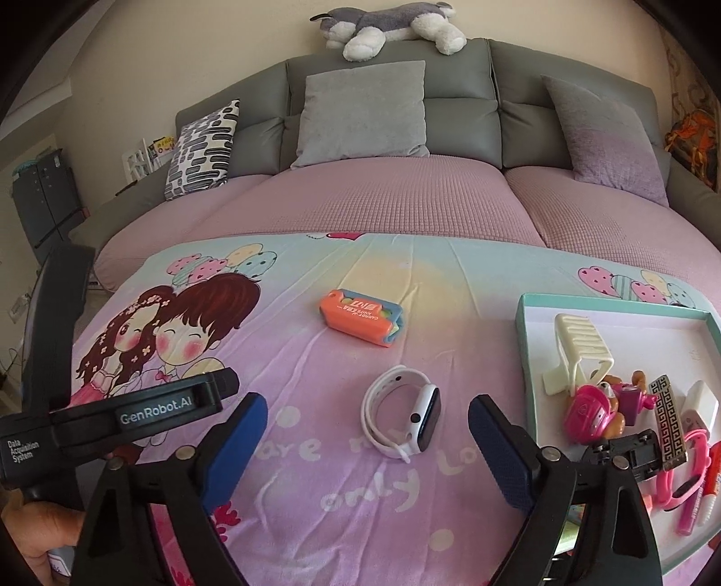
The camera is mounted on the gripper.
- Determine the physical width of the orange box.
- about 3.7cm
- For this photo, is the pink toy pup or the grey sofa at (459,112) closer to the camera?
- the pink toy pup
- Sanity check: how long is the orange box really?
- about 7.2cm
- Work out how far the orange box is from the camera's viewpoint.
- about 21.8cm
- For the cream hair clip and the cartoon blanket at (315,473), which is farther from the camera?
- the cartoon blanket
